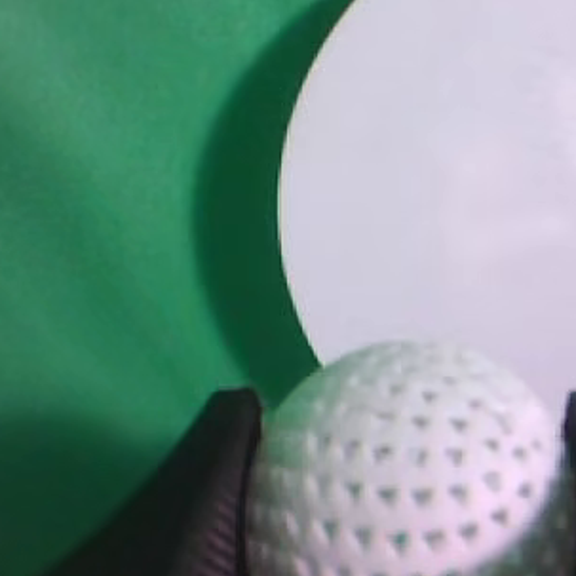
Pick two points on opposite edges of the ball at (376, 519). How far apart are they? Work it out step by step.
True size ≈ 3.4 cm
Edges: (249, 519), (575, 519)
Apparent size = 575 − 249 = 326 px
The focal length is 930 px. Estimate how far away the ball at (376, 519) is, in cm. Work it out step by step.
Depth = focal length × true size / apparent size = 930 × 3.4 / 326 = 9.7 cm
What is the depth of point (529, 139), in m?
0.18
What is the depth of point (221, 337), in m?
0.20
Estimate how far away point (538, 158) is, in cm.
17.8
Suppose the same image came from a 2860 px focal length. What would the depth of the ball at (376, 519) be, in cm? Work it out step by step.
Depth = focal length × true size / apparent size = 2860 × 3.4 / 326 = 29.8 cm
